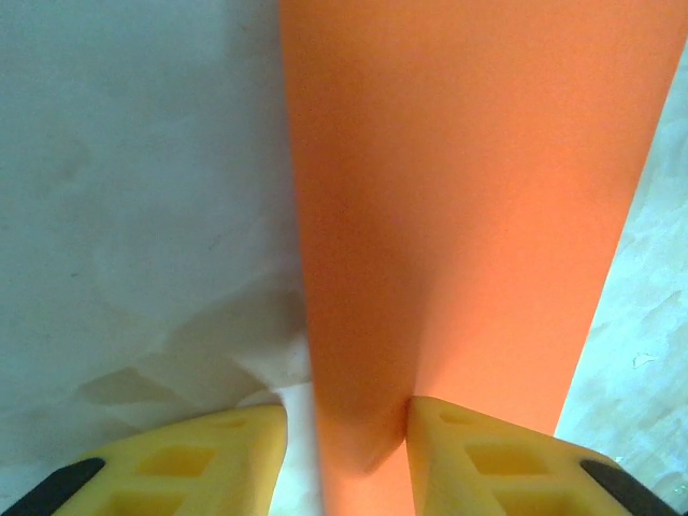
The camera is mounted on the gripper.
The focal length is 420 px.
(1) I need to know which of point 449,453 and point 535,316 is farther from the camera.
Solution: point 535,316
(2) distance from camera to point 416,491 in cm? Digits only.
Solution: 8.5
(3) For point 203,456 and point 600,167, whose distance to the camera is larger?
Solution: point 600,167
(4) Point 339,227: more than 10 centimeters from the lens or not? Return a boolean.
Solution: false
